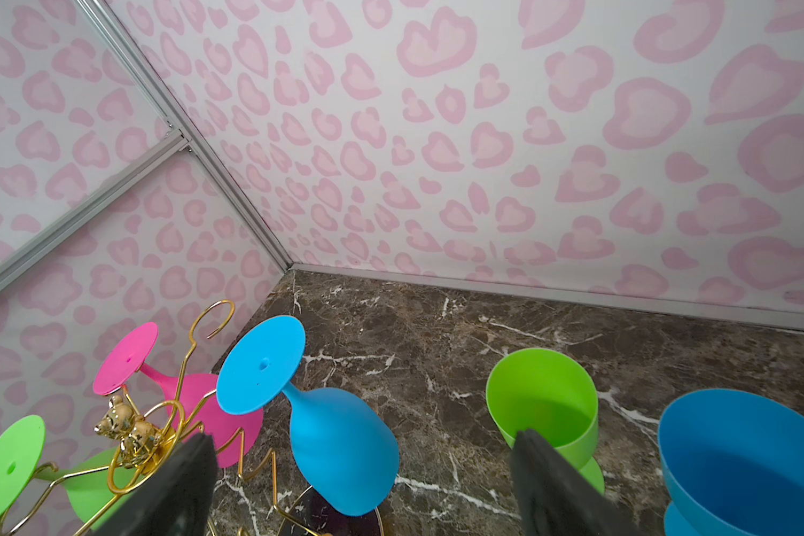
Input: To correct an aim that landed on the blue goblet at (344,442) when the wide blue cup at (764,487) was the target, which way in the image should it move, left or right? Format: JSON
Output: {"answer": "right"}
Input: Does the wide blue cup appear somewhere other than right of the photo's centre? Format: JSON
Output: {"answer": "no"}
